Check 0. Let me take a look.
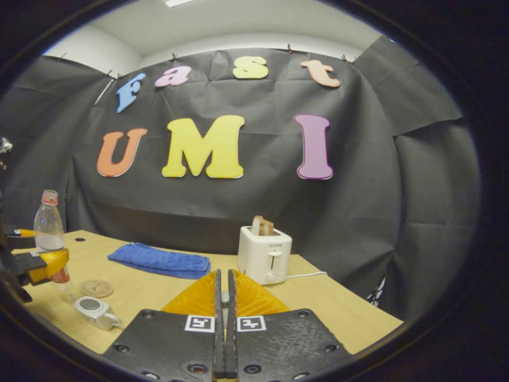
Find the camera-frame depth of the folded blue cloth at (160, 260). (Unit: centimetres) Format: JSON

{"value_cm": 44.8}

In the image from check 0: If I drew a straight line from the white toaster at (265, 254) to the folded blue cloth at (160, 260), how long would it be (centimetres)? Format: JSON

{"value_cm": 33.8}

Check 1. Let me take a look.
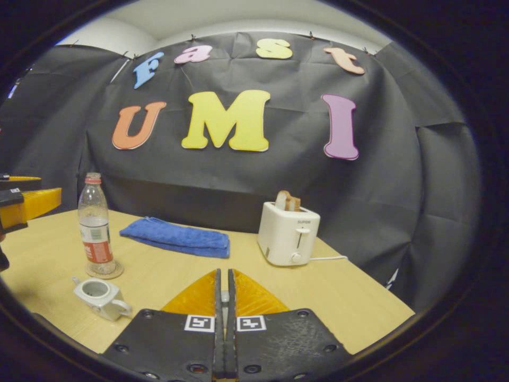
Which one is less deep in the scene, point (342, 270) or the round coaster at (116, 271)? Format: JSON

{"value": "round coaster at (116, 271)"}

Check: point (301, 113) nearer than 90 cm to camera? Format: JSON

{"value": true}

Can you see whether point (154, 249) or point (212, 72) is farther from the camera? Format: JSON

{"value": "point (212, 72)"}

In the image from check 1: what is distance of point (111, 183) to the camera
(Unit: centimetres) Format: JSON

{"value_cm": 62.1}

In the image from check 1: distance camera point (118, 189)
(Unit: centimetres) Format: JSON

{"value_cm": 62.2}

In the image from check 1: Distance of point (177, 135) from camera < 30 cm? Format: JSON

{"value": false}

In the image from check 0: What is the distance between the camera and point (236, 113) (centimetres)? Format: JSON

{"value_cm": 67.9}

